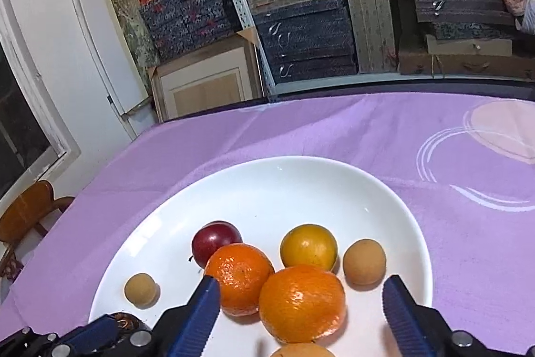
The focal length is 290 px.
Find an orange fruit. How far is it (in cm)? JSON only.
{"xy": [303, 307], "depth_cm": 14.0}
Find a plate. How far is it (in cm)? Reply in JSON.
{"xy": [263, 197], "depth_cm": 26.7}
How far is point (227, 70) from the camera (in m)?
1.142
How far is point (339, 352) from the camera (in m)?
0.153
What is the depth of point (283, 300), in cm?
14.4
